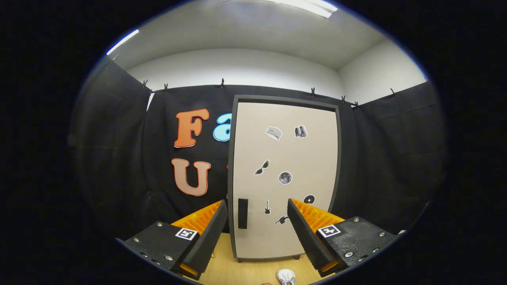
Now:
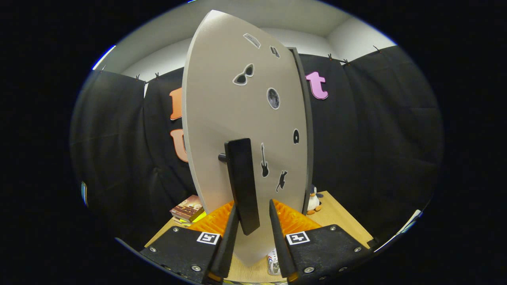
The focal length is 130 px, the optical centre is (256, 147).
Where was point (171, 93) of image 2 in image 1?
[178, 115]
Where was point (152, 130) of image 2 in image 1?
[153, 149]
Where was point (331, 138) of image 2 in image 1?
hidden
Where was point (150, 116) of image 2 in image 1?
[153, 135]
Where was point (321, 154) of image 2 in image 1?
hidden
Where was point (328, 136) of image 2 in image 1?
hidden
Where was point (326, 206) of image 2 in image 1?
hidden
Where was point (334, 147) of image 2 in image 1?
hidden
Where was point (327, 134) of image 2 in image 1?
hidden
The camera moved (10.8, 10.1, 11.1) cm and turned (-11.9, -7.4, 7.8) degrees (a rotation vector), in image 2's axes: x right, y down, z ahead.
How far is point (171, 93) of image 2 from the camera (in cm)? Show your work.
Match in image 1: (178, 115)
Lens distortion: too large to triangulate
Estimated depth ≈ 70.9 cm
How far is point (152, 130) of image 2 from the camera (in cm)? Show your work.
Match in image 1: (153, 149)
Lens distortion: too large to triangulate
Estimated depth ≈ 75.4 cm
